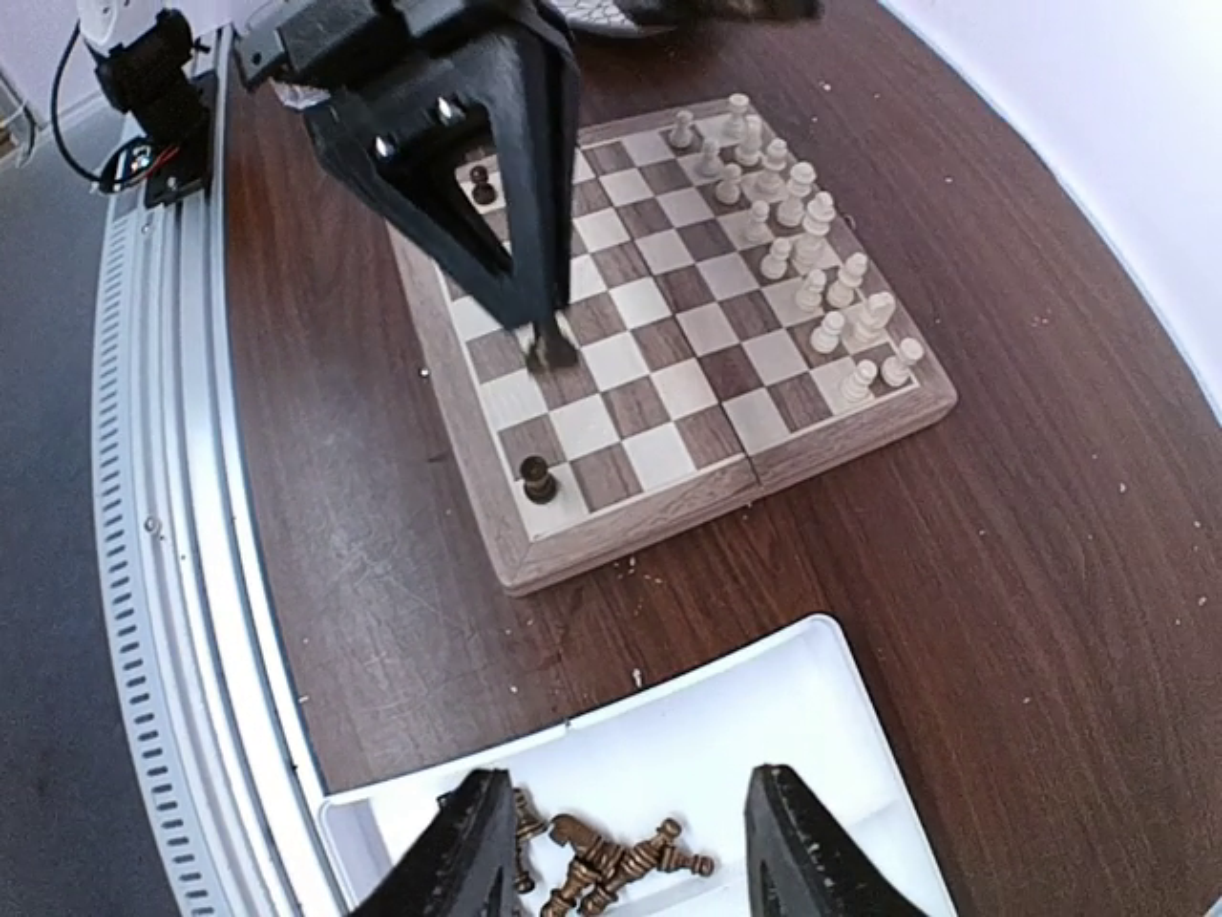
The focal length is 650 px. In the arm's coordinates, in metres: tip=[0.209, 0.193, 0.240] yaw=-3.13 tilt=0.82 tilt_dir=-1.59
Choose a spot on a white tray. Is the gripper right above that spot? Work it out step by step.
White tray: at (673, 749)
Going straight down, the gripper lands at: (617, 743)
Offset right in the picture ≈ 0.028 m
Offset up in the picture ≈ -0.003 m
Picture right, in the arm's axes = (cos(yaw), sin(yaw)) = (cos(-3.13), sin(-3.13)) = (-1.000, -0.012)
Picture up, in the arm's axes = (-sin(yaw), cos(yaw)) = (0.012, -1.000)
Move = offset right × picture right + offset up × picture up = 0.028 × (-1.000, -0.012) + (-0.003) × (0.012, -1.000) = (-0.028, 0.003) m
Target = tip + move = (0.209, 0.193) + (-0.028, 0.003) = (0.181, 0.196) m
Distance to move = √((-0.028)² + 0.003²) = 0.028 m
Lined up (within 0.02 m)? 0.028 ≥ 0.02, so no
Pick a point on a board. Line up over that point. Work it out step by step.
Board: at (701, 405)
Going straight down, the gripper lands at: (617, 743)
Offset right in the picture ≈ 0.047 m
Offset up in the picture ≈ 0.174 m
Picture right, in the arm's axes = (cos(yaw), sin(yaw)) = (cos(-3.13), sin(-3.13)) = (-1.000, -0.012)
Picture up, in the arm's axes = (-sin(yaw), cos(yaw)) = (0.012, -1.000)
Move = offset right × picture right + offset up × picture up = 0.047 × (-1.000, -0.012) + 0.174 × (0.012, -1.000) = (-0.045, -0.175) m
Target = tip + move = (0.209, 0.193) + (-0.045, -0.175) = (0.164, 0.018) m
Distance to move = √((-0.045)² + (-0.175)²) = 0.181 m
Lined up to begin with (within 0.02 m)? 0.181 ≥ 0.02, so no
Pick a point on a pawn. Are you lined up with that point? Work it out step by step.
Pawn: at (825, 339)
Going straight down, the gripper lands at: (617, 743)
Offset right in the picture ≈ 0.121 m
Offset up in the picture ≈ 0.214 m
Picture right, in the arm's axes = (cos(yaw), sin(yaw)) = (cos(-3.13), sin(-3.13)) = (-1.000, -0.012)
Picture up, in the arm's axes = (-sin(yaw), cos(yaw)) = (0.012, -1.000)
Move = offset right × picture right + offset up × picture up = 0.121 × (-1.000, -0.012) + 0.214 × (0.012, -1.000) = (-0.118, -0.215) m
Target = tip + move = (0.209, 0.193) + (-0.118, -0.215) = (0.091, -0.022) m
Distance to move = √((-0.118)² + (-0.215)²) = 0.245 m
Lined up (within 0.02 m)? 0.245 ≥ 0.02, so no
